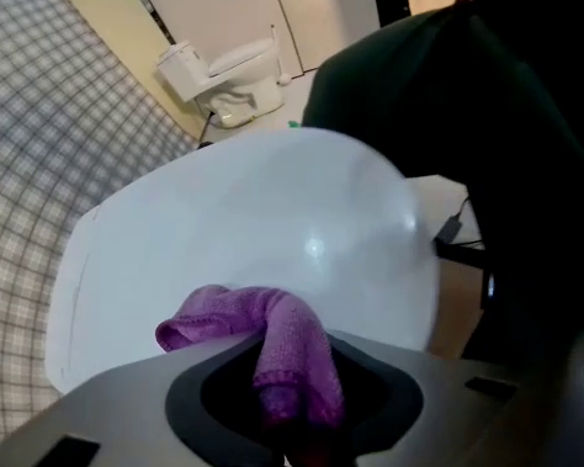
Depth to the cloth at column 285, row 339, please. approx. 8.6 cm
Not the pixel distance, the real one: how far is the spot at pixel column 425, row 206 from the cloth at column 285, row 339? approx. 65.6 cm
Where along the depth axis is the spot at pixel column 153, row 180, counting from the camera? approx. 25.8 cm
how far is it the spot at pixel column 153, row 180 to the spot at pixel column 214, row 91 approx. 121.7 cm
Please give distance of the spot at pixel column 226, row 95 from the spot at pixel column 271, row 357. approx. 149.8 cm
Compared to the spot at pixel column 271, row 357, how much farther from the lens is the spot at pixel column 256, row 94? approx. 100.0 cm
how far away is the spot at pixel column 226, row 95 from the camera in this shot approx. 108.1 cm
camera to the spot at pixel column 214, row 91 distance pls approx. 104.1 cm
